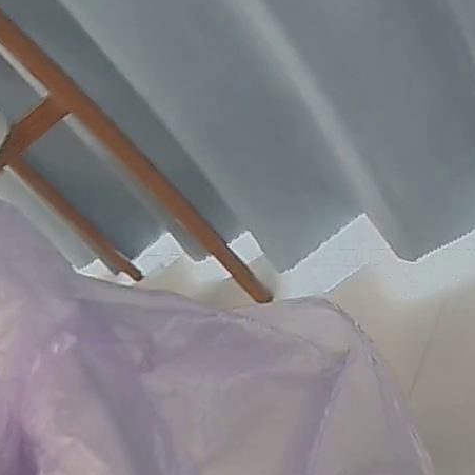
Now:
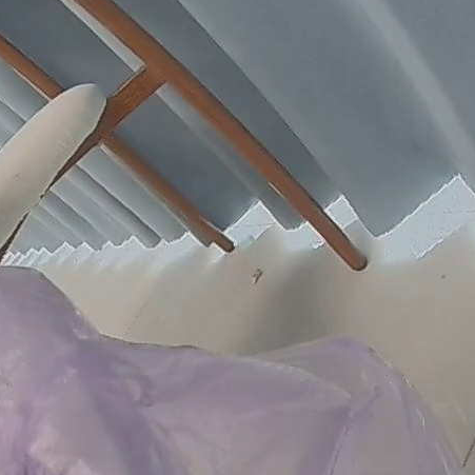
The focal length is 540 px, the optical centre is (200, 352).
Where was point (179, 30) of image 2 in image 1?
[86, 58]
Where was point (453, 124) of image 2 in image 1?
[357, 164]
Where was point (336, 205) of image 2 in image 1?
[240, 241]
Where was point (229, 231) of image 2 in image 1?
[137, 260]
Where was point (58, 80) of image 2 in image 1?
out of view
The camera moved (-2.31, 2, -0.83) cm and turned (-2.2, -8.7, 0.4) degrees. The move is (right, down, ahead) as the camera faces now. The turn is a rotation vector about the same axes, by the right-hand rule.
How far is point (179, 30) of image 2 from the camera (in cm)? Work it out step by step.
In image 1: (86, 58)
Lens distortion: too large to triangulate
Estimated depth ≈ 59.6 cm
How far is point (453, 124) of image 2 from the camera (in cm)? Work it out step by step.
In image 1: (357, 164)
Lens distortion: too large to triangulate
Estimated depth ≈ 49.6 cm
